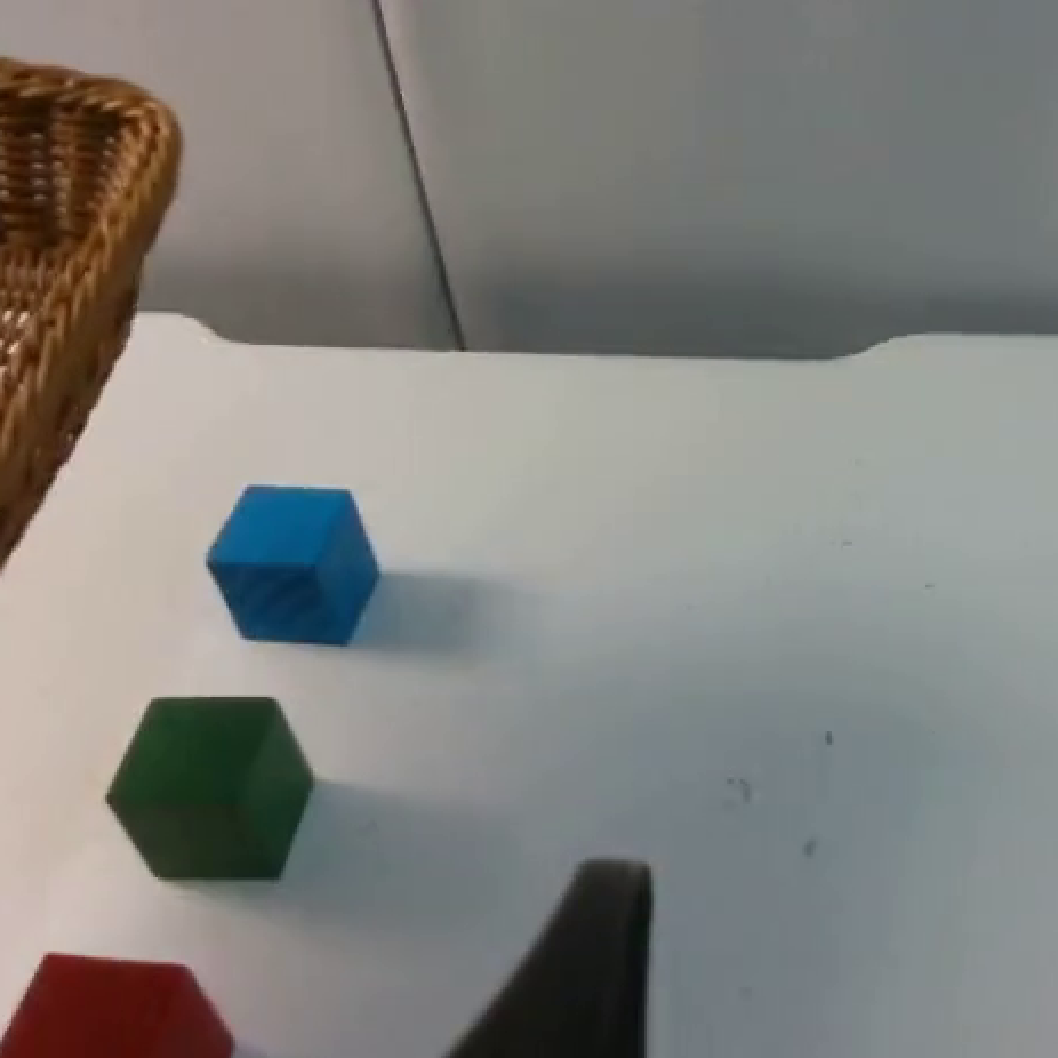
[request] How far should the jaws open to grab the blue cube near 295,565?
(1) 3.5 centimetres
(2) 7.7 centimetres
[reply] 2
[request] Which lies at the greater depth: the red cube near 103,1036 or the blue cube near 295,565?
(1) the red cube
(2) the blue cube
[reply] 2
[request] I'd like to know the width of the green cube near 211,784.
(1) 7.6 centimetres
(2) 4.0 centimetres
[reply] 1
[request] depth from camera for the green cube near 211,784
(1) 11.5 centimetres
(2) 50.4 centimetres
(3) 24.0 centimetres
[reply] 2
[request] If you measured straight from the blue cube near 295,565 to the green cube near 211,784 with a ruler, what would you get?
(1) 5.9 centimetres
(2) 11.9 centimetres
[reply] 2
